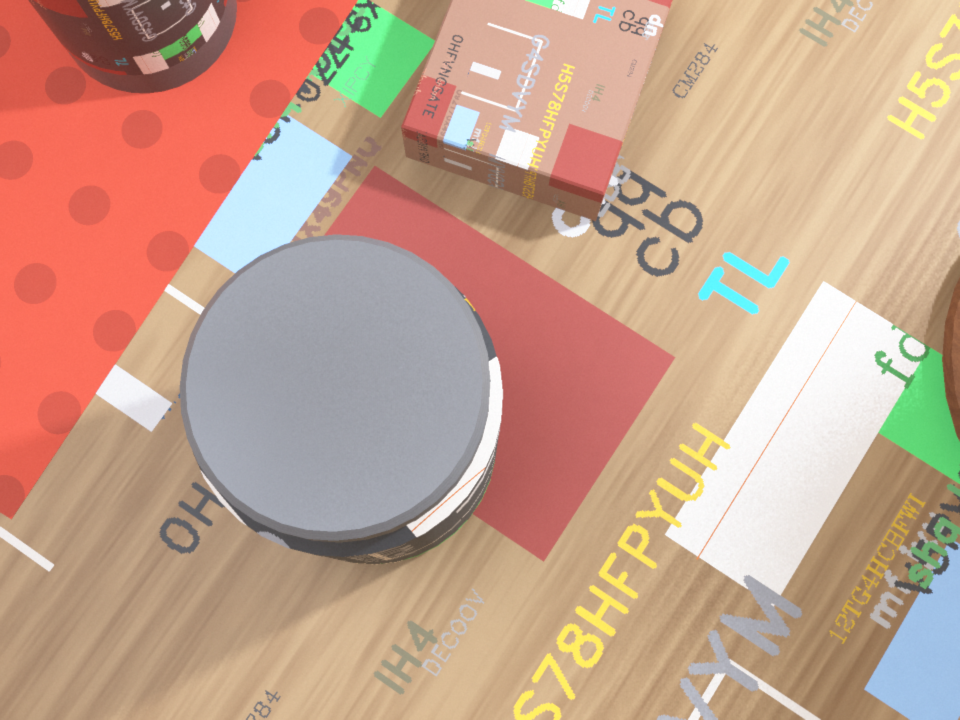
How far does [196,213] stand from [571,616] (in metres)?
0.19

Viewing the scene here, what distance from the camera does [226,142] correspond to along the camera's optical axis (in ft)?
1.33

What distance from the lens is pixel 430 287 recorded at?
10.81 inches

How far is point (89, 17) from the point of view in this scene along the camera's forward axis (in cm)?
35.5

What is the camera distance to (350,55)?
1.355 feet

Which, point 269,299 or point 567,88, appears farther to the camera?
point 567,88

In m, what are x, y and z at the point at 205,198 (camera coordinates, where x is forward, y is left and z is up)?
(0.402, 0.098, 0.058)

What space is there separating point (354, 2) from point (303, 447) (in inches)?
8.45

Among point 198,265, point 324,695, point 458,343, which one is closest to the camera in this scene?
point 458,343

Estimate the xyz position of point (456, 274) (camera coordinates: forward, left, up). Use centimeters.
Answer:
(39.7, 0.8, 3.0)

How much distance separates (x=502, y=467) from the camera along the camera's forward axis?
383 mm

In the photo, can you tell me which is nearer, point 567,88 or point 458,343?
point 458,343

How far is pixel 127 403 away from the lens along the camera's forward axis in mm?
387

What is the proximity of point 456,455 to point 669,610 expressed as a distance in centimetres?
14.1

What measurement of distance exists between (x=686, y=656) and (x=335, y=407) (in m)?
0.17

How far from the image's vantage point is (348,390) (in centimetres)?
26.9

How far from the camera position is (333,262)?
27.6 centimetres

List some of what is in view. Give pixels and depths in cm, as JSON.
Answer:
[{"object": "jar", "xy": [343, 400], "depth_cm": 26.9}]
